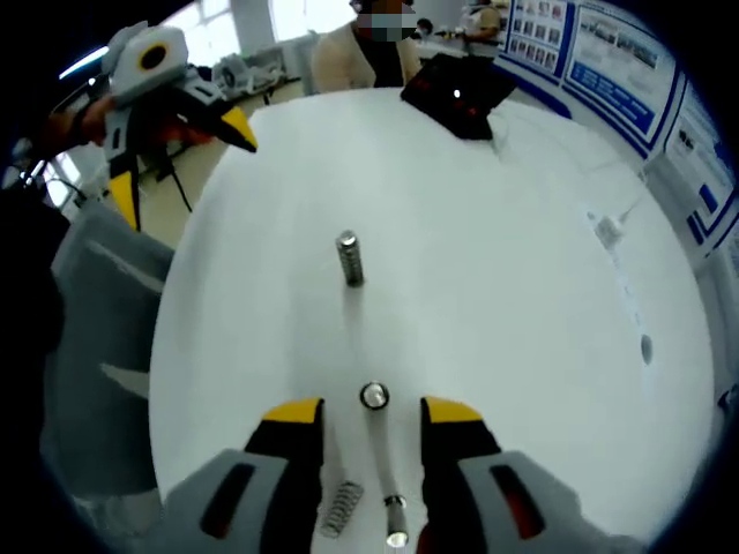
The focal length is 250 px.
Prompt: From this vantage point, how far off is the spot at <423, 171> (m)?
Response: 0.275 m

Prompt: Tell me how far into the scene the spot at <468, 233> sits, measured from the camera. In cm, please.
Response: 22.7 cm

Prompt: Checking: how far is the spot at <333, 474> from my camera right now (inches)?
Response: 5.3 in

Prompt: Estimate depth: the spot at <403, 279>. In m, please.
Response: 0.205 m

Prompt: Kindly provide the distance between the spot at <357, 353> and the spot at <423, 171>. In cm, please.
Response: 23.0 cm

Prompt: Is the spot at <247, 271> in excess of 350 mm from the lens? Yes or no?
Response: No

